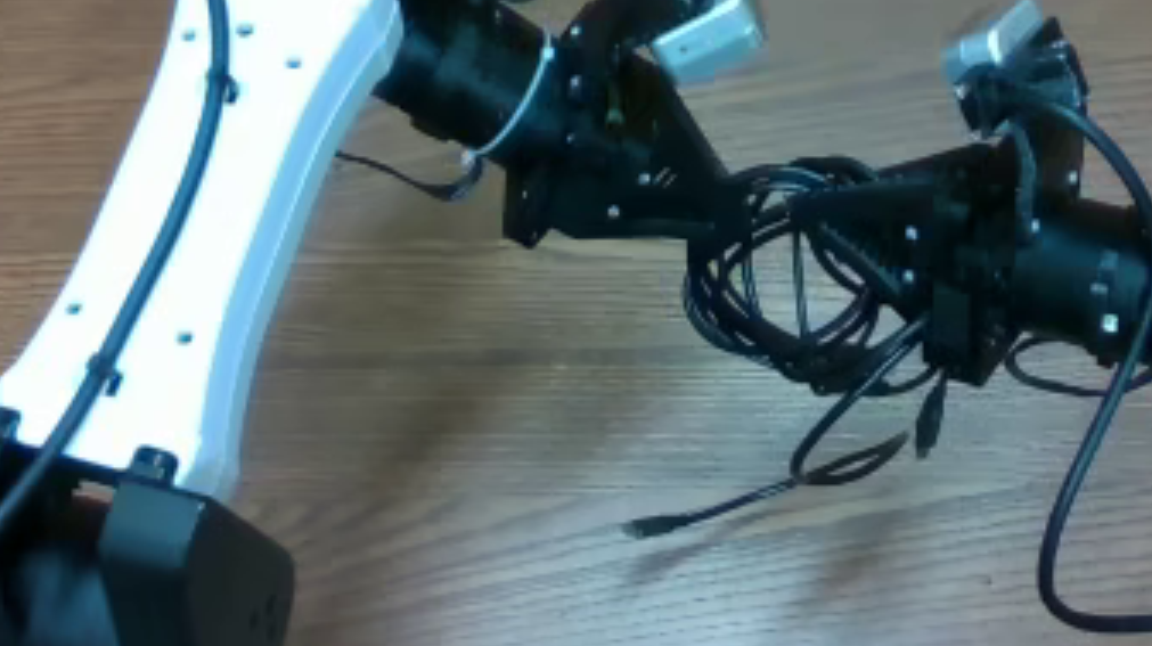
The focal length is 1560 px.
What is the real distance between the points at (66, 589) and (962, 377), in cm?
33.0
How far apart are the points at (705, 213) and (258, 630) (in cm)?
26.2
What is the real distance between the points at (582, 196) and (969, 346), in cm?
16.3
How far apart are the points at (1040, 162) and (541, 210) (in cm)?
19.9
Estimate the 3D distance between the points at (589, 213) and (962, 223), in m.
0.148
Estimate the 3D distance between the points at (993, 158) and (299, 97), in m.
0.284
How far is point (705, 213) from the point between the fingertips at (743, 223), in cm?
1.7
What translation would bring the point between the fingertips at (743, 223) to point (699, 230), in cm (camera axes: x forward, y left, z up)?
-0.8, 1.9, -0.3
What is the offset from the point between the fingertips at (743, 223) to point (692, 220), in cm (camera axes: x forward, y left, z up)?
-1.2, 2.2, 0.1
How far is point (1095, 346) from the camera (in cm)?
59.7
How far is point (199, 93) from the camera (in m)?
0.474
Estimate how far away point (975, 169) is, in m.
0.622
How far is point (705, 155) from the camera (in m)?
0.639
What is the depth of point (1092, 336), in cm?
59.2
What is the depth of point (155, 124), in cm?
47.3
